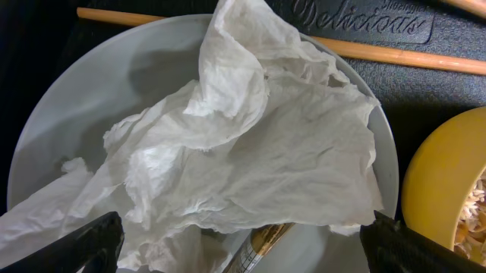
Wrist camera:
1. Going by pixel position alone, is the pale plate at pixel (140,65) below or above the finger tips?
above
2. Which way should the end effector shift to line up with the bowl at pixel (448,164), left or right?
right
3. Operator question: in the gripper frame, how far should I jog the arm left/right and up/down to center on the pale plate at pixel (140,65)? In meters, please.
0.043 m left / 0.053 m up
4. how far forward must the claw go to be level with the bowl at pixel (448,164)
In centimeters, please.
2.9 cm
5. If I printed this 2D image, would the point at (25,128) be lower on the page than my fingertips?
no
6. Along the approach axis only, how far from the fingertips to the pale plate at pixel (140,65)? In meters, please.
0.038 m
